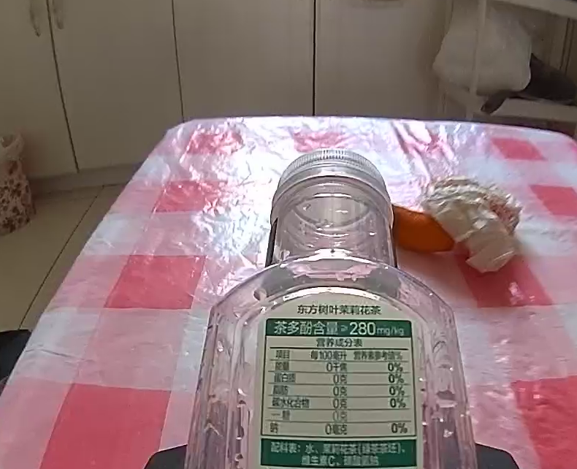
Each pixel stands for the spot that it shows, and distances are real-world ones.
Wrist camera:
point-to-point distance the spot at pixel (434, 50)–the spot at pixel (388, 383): 46.8 in
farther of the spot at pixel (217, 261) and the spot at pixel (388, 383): The spot at pixel (217, 261)
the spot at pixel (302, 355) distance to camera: 3.2 in
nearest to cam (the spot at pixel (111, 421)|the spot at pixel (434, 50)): The spot at pixel (111, 421)
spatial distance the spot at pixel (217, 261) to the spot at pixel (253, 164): 5.8 in
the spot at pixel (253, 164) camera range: 16.0 in
